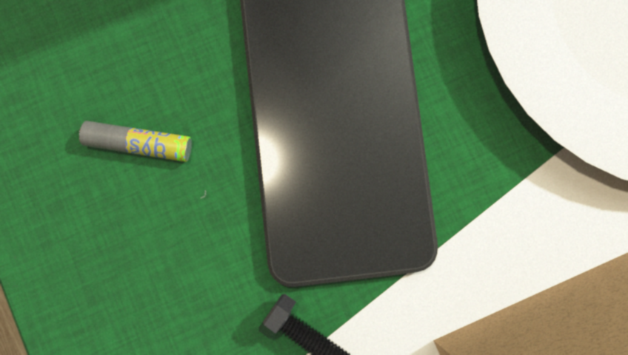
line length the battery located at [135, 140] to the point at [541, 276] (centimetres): 17.7
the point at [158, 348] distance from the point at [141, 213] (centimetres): 5.6
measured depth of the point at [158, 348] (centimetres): 22.9
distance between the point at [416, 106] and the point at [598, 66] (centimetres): 8.2
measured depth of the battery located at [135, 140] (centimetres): 22.7
